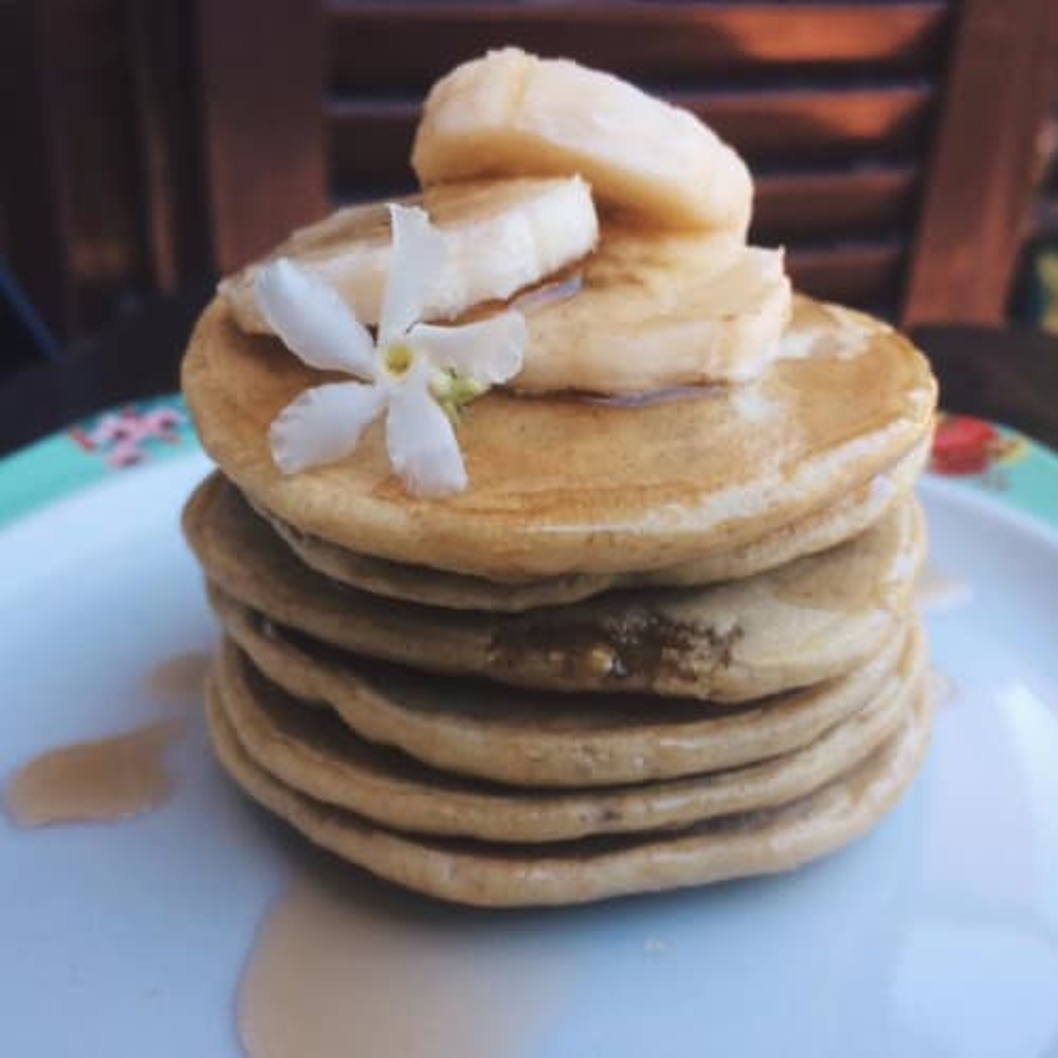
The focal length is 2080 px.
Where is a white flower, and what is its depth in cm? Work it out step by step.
Position in the image: (386, 365)
Opposite edges: (280, 259), (466, 483)
Size in pixels = √((466 − 280)² + (483 − 259)²) = 291 px
True size ≈ 3.4 cm
Depth = focal length × true size / size in pixels = 2080 × 3.4 / 291 = 24.3 cm
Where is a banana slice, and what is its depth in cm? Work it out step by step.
Position in the image: (470, 231)
Opposite edges: (221, 286), (593, 219)
Size in pixels = √((593 − 221)² + (286 − 219)²) = 378 px
True size ≈ 4.7 cm
Depth = focal length × true size / size in pixels = 2080 × 4.7 / 378 = 25.9 cm
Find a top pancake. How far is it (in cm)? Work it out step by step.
Position in the image: (582, 458)
Opposite edges: (227, 470), (925, 432)
Size in pixels = √((925 − 227)² + (470 − 432)²) = 699 px
True size ≈ 8.3 cm
Depth = focal length × true size / size in pixels = 2080 × 8.3 / 699 = 24.7 cm
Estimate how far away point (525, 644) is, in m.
0.248
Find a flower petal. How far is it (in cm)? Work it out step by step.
Position in the image: (409, 269)
Opposite edges: (394, 339), (422, 210)
Size in pixels = √((422 − 394)² + (339 − 210)²) = 132 px
True size ≈ 1.6 cm
Depth = focal length × true size / size in pixels = 2080 × 1.6 / 132 = 25.2 cm
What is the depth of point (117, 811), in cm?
27.5
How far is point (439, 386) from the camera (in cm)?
24.4
